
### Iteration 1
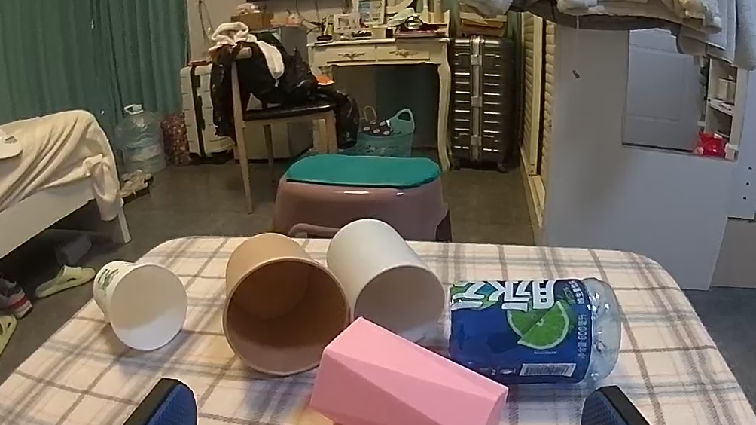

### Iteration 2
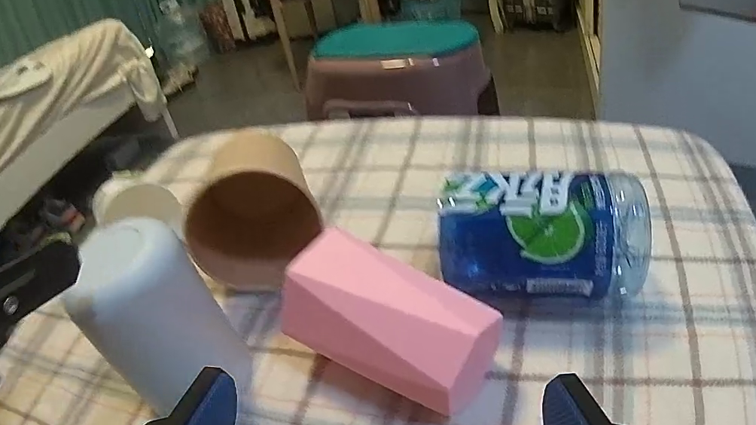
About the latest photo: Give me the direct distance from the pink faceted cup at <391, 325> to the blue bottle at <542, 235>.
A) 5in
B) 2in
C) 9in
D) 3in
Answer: D
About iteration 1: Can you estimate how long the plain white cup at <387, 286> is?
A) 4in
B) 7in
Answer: A
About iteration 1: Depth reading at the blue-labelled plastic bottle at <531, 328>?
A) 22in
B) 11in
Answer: B
